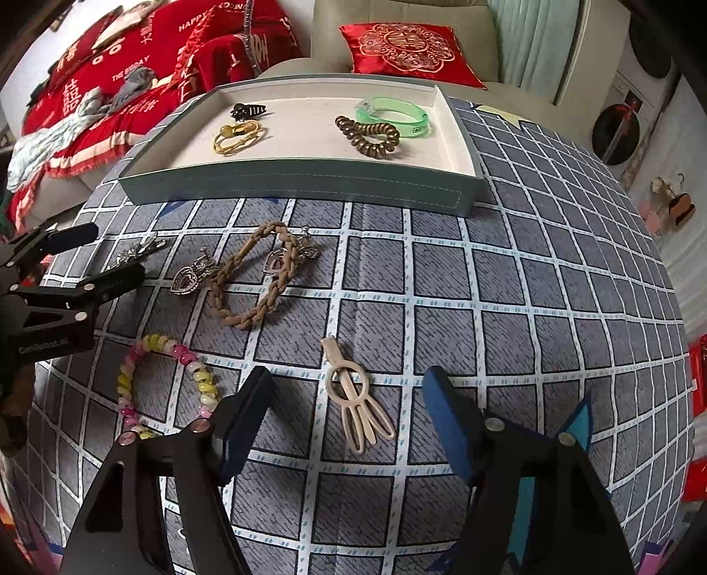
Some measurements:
Q: Guess how far point <366, 242> is from the lens. (Unit: m)
A: Around 0.158 metres
Q: From the camera's point of view, which is nearer: point <499, 275> or point <560, 431>?
A: Point <560, 431>
Q: I wonder if point <434, 121> is further away from the camera than point <191, 95>. Yes or no?
A: No
